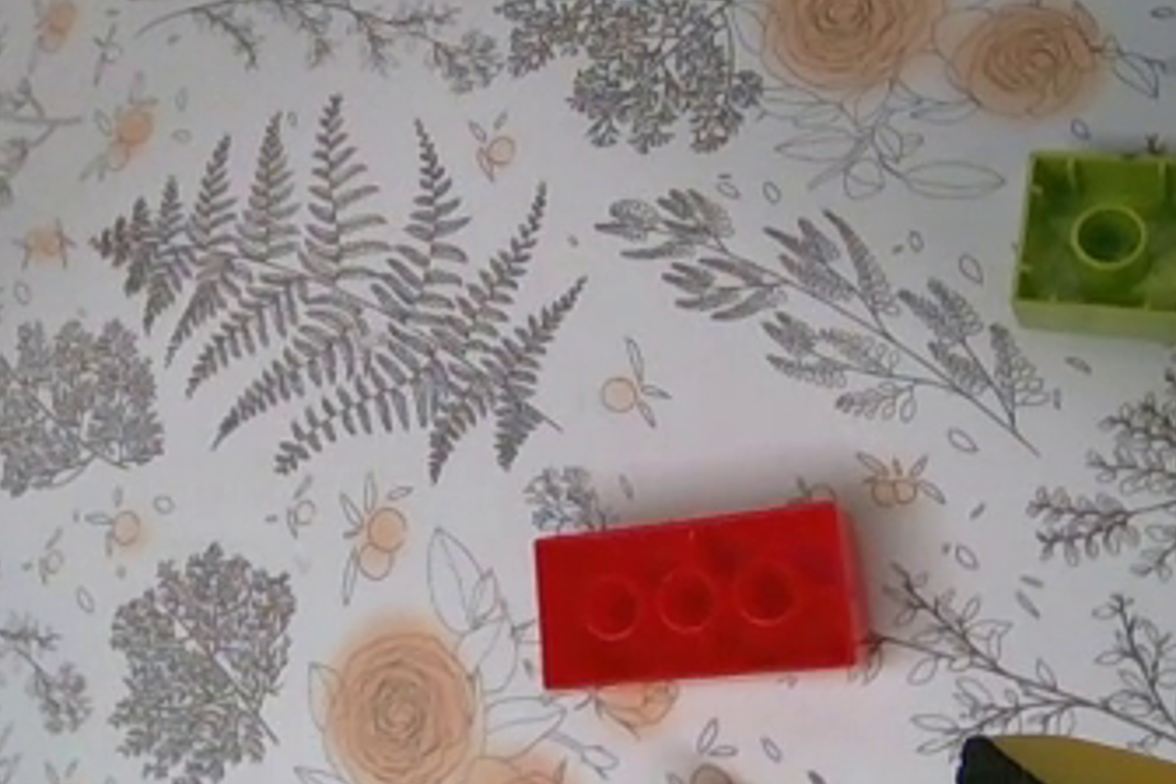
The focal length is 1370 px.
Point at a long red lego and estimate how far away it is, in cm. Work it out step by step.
Pixel: (736, 593)
Edges: (541, 608), (859, 582)
Span in pixels = √((859 - 541)² + (608 - 582)²) = 319 px
Real span ≈ 6.5 cm
Depth = focal length · real span / span in pixels = 1370 · 6.5 / 319 = 27.9 cm
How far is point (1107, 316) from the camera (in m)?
0.256
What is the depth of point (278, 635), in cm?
34.1
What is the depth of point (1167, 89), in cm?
28.0
